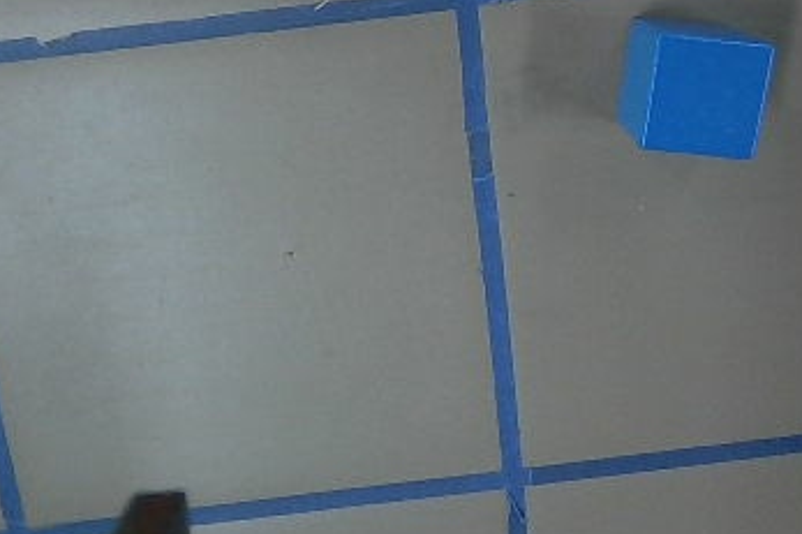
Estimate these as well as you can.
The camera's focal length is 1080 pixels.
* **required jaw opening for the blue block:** 2.4 inches.
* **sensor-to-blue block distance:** 17.5 inches.
